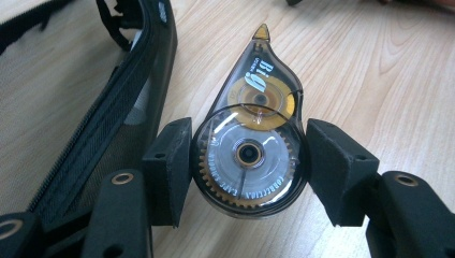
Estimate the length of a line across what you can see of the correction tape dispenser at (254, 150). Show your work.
Physical size ≈ 6.8 cm
Edge pixels: (220, 209), (297, 77)
Apparent size = √((297 − 220)² + (209 − 77)²) = 153 px
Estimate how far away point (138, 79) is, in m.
0.11
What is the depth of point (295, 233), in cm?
14.5
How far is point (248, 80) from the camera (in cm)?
10.5
